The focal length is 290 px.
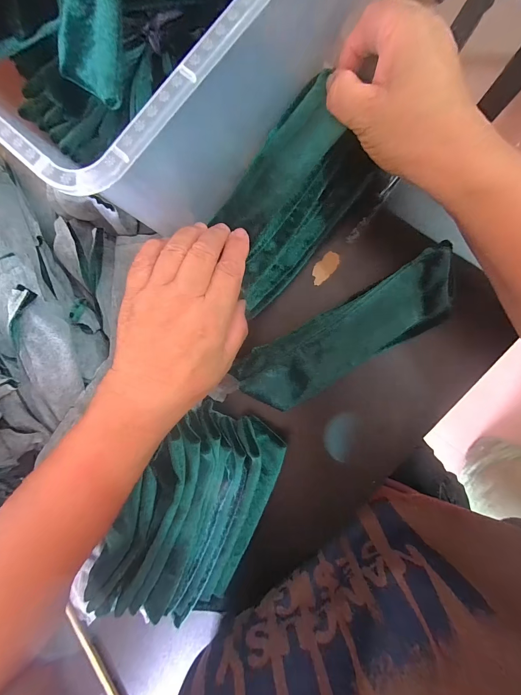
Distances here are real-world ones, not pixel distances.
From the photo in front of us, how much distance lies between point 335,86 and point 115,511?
12.50 inches

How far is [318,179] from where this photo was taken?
21.9cm

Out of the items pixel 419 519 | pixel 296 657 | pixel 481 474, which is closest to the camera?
pixel 296 657

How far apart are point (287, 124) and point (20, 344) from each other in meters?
0.247

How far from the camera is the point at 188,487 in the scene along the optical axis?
24.2cm

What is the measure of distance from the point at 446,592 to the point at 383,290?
206 millimetres

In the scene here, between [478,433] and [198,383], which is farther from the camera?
[478,433]

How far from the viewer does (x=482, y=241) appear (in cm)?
18.8

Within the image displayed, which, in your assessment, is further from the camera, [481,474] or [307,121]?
[481,474]

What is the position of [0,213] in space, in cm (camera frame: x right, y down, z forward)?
(-18.8, -9.7, 20.9)

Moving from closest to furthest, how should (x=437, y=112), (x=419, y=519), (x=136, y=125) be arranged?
1. (x=136, y=125)
2. (x=437, y=112)
3. (x=419, y=519)

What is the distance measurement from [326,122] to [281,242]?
0.088 meters

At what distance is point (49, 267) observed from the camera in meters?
0.239

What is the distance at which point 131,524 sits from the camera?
0.828 ft

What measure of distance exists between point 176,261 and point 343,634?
0.281 meters

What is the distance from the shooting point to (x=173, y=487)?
0.242m

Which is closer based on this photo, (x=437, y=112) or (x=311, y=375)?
(x=437, y=112)

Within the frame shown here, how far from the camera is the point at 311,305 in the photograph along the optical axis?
292mm

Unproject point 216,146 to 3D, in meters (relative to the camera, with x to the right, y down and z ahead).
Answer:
(-0.033, -0.152, 0.219)

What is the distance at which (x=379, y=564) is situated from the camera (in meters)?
0.224

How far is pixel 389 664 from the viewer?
0.173 meters

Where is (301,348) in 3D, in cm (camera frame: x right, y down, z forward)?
(3.3, 0.1, 22.9)

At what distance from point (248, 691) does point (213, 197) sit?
1.143 feet
